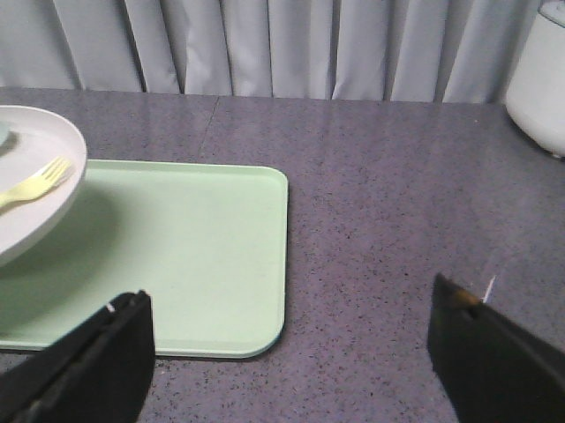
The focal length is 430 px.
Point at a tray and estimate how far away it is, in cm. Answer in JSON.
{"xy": [191, 233], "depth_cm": 44.4}
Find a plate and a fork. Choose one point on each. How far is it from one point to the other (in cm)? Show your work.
Plate: at (41, 136), depth ≈ 43.8 cm
Fork: at (49, 175), depth ≈ 40.6 cm
Gap across the image ≈ 4.8 cm
Depth gap = 43.8 − 40.6 = 3.2 cm
Total distance = √(gap across the image² + depth gap²) = √(4.8² + 3.2²) = 5.8 cm
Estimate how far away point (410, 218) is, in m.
0.477
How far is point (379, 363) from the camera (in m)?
0.331
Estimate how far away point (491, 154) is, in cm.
59.1
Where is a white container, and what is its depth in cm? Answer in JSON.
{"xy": [536, 88], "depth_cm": 57.5}
